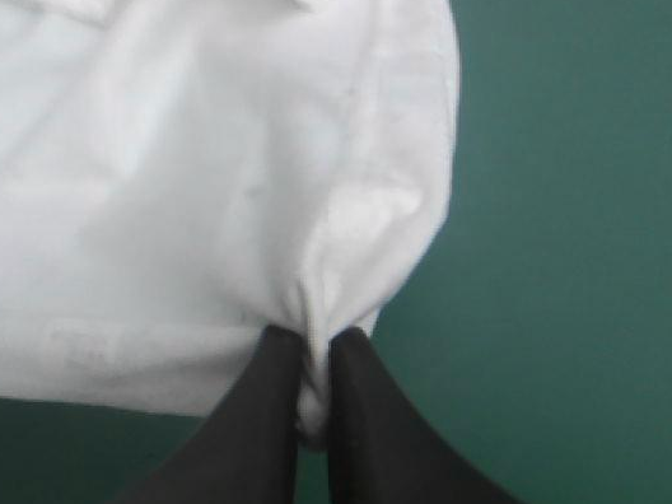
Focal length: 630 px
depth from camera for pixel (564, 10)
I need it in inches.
Somewhere near 9.1in.
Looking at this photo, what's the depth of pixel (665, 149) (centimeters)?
About 24.2cm.
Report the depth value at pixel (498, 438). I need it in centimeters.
It's roughly 26.0cm from the lens.
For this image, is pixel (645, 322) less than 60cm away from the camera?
yes
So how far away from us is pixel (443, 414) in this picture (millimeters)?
Looks like 258mm.
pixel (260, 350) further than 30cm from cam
no
